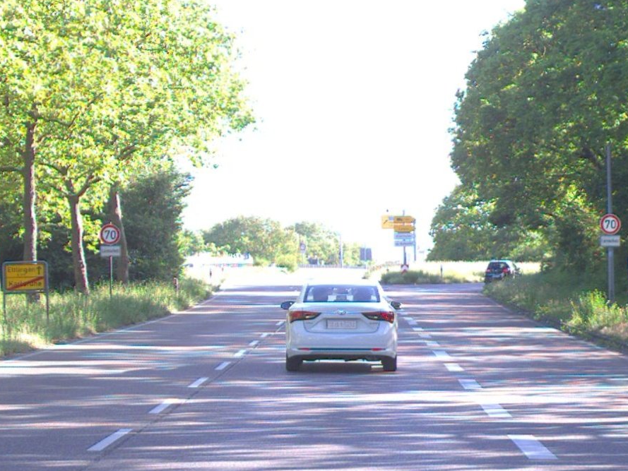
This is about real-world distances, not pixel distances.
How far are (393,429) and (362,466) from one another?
5.21 meters

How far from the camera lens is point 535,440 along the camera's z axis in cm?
2391

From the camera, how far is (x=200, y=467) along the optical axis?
20508mm

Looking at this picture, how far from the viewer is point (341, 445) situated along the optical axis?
23.4 meters

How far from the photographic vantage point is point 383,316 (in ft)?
122

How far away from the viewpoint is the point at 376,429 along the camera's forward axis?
1019 inches

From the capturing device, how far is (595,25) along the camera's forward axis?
62.1 m

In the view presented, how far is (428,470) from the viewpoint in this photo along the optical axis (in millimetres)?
20448

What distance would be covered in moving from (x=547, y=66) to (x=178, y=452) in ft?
170

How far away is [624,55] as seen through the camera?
51228 mm

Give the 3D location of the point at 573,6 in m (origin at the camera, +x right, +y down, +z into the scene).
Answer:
(7.76, -6.82, 72.39)

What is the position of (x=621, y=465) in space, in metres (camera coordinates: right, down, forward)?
(2.66, 1.98, 20.85)

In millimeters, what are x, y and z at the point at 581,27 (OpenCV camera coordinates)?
(7998, -6166, 72239)

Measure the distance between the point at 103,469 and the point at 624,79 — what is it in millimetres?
32217

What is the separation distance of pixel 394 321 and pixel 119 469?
16911 millimetres

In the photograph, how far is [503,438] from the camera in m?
24.6
